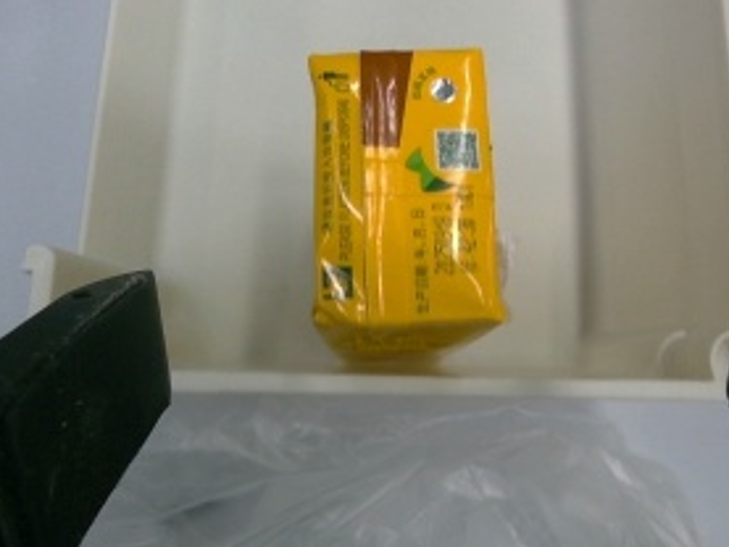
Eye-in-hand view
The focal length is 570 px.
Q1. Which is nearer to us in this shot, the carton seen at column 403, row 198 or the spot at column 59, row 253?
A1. The carton seen at column 403, row 198.

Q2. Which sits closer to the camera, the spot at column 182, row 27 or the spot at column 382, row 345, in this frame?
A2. The spot at column 382, row 345.

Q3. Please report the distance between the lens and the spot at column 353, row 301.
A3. Approximately 116 mm.

